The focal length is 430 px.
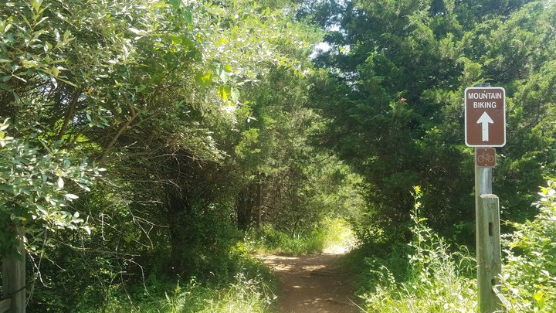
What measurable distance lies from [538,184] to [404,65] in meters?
3.15

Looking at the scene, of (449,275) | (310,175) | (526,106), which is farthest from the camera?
(310,175)

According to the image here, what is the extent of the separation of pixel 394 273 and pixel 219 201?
334cm

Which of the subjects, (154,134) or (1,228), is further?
(154,134)

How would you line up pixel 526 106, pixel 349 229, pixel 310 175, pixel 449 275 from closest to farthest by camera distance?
pixel 449 275 < pixel 526 106 < pixel 310 175 < pixel 349 229

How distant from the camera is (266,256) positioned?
40.1 feet

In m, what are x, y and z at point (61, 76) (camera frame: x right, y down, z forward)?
(-1.60, -0.59, 3.16)

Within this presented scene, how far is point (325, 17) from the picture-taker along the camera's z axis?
443 inches

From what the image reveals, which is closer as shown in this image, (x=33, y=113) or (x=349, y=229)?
(x=33, y=113)

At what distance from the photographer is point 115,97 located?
13.3ft

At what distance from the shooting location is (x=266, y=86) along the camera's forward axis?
817 cm

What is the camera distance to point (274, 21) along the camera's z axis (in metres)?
4.57

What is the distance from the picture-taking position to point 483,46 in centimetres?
820

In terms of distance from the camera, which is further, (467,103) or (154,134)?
(154,134)

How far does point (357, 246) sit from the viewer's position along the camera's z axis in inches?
421

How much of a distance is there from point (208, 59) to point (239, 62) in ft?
1.50

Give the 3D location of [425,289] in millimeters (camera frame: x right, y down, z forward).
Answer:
(1779, 1598, 5182)

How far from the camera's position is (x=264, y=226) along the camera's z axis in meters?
14.6

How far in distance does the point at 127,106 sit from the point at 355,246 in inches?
328

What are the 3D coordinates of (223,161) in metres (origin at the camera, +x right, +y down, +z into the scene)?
(-0.91, 0.09, 7.17)

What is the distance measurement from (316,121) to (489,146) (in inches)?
281

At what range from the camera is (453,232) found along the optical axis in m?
7.34

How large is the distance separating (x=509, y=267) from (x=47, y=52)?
14.0ft
